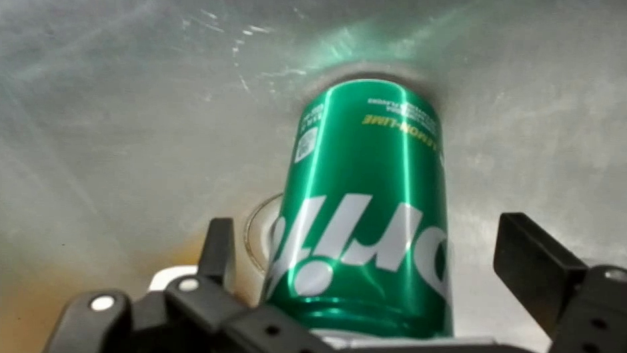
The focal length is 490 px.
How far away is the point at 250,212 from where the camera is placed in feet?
0.775

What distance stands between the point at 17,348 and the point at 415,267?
232 millimetres

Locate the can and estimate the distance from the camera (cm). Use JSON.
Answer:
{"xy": [369, 163], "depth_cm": 14.3}

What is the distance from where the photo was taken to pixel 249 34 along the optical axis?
0.167 m

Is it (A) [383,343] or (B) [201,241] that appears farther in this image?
(B) [201,241]

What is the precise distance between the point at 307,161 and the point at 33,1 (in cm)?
11.4

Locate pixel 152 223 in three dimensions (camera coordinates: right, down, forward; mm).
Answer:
(-85, 25, 253)

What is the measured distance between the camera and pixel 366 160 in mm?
144

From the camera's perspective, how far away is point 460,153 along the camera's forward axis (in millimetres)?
193

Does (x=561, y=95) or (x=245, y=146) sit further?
(x=245, y=146)

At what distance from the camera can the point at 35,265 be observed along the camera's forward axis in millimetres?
257

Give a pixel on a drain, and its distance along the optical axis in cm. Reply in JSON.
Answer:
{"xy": [259, 233], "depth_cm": 24.7}

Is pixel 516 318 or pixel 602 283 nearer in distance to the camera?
pixel 602 283

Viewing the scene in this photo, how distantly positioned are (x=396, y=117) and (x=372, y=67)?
0.024 meters

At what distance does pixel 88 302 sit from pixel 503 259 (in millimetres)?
123

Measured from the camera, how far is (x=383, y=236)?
128mm

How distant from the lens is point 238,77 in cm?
18.0

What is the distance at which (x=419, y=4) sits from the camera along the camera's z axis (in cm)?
15.3

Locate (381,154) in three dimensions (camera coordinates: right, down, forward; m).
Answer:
(0.020, -0.006, 0.146)
